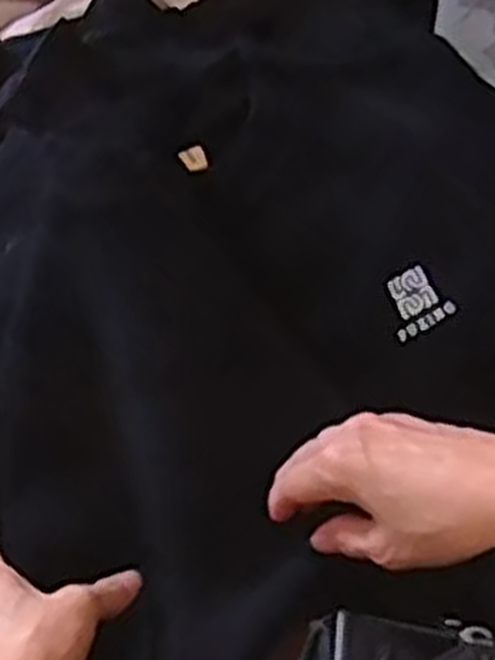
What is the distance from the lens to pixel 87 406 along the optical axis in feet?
1.845

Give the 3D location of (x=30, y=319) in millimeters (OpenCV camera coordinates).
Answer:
(-126, -7, 569)

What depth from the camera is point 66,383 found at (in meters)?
0.564

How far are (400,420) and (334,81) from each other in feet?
0.874

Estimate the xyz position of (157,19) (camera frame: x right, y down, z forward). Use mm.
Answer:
(-66, -227, 694)

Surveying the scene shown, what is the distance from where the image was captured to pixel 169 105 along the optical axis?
625 millimetres

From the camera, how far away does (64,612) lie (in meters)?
0.494

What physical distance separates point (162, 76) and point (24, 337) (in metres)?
0.204

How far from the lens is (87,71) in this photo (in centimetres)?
63.9

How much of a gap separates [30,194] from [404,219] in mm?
230

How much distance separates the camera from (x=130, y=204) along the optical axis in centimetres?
55.6

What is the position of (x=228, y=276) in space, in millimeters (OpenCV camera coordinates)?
(-11, -31, 569)

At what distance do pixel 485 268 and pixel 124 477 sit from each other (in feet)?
0.832

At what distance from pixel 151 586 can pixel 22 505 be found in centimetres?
8.8

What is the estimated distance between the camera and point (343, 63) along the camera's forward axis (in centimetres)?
66.2

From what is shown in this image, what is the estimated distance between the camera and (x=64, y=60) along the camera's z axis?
0.634m

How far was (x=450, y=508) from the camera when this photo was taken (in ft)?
1.412

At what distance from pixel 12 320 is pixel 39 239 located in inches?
1.99
